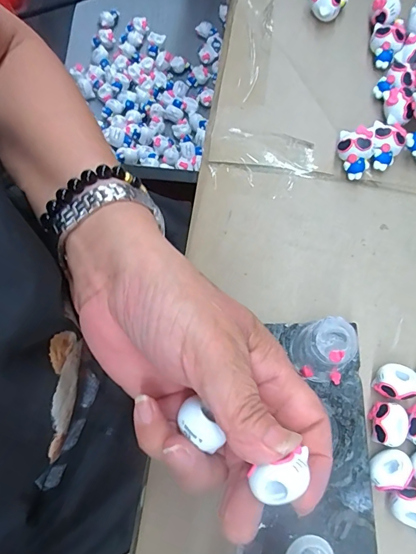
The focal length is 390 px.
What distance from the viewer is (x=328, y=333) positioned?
0.21 metres

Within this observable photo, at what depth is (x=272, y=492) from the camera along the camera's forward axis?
0.15 m

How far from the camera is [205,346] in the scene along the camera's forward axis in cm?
15.8

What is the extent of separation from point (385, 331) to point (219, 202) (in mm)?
149

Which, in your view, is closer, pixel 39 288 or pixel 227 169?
pixel 39 288

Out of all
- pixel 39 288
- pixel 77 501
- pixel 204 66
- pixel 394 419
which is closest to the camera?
pixel 39 288

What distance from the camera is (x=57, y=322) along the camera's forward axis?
204 mm

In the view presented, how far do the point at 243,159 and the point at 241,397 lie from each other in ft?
0.65

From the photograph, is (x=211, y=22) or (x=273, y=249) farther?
(x=211, y=22)

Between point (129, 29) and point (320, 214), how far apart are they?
1.718 ft

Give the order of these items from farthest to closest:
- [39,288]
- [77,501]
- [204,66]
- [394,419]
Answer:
[204,66] → [77,501] → [394,419] → [39,288]

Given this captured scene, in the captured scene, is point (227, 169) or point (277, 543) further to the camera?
point (227, 169)

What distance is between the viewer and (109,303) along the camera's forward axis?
0.18 m

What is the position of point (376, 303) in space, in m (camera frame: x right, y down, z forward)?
(0.118, 0.019, 0.261)

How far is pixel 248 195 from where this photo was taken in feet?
0.96

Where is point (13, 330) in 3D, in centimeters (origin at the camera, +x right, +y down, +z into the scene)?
(-8.2, 2.4, 17.9)

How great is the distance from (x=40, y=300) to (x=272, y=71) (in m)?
0.25

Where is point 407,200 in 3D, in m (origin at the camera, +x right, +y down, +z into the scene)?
(0.150, -0.057, 0.283)

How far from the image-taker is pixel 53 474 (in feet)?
0.82

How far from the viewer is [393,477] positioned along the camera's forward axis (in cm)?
21.2

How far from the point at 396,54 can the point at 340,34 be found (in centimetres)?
5.2

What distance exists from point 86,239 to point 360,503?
0.21 metres

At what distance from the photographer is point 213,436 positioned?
0.17 m
